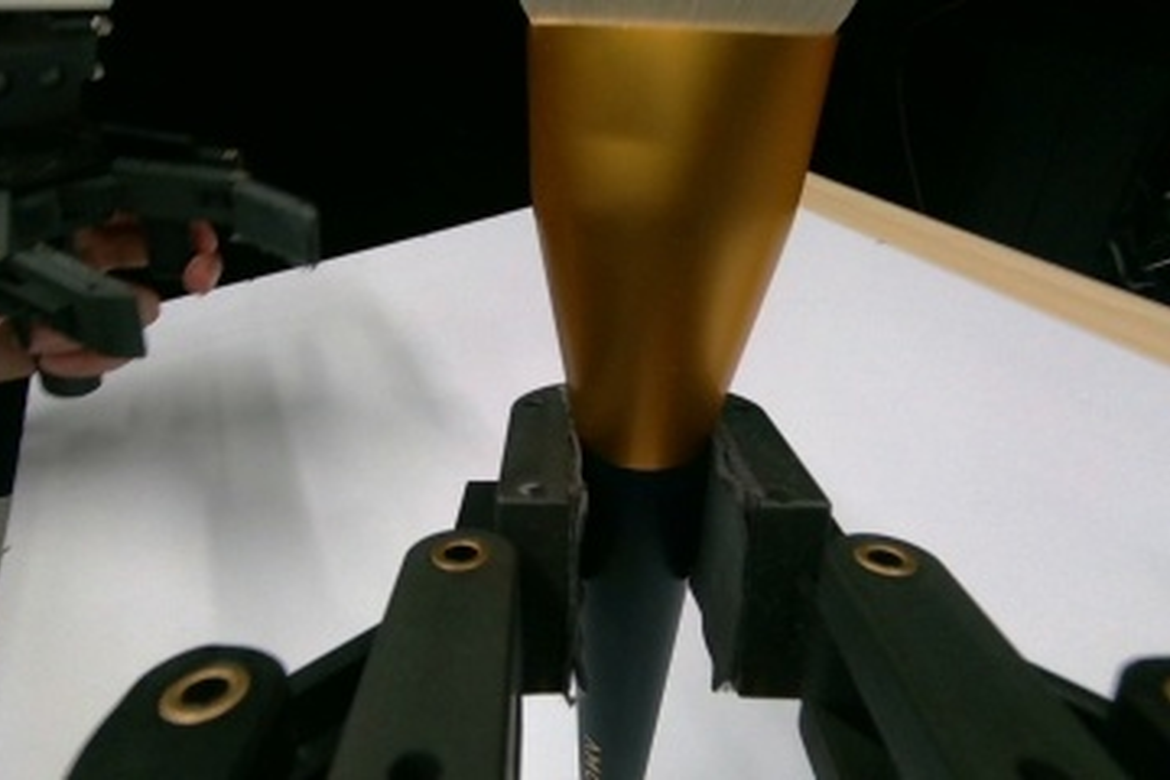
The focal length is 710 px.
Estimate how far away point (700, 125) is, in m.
0.058
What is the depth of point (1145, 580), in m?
0.241
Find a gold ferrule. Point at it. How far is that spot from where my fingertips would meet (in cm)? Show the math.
Where the fingertips would meet: pixel (616, 444), depth ~ 11.2 cm
Gold ferrule: pixel (674, 108), depth ~ 5.7 cm
Forward = object depth - fingertip depth = 5.7 - 11.2 = -5.5 cm
Right of the fingertips ~ 0.0 cm
Down from the fingertips ~ -3.1 cm
Distance = sqrt(forward**2 + right**2 + down**2) = sqrt((-5.5)**2 + 0.0**2 + (-3.1)**2) = 6.3 cm
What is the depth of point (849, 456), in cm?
30.1
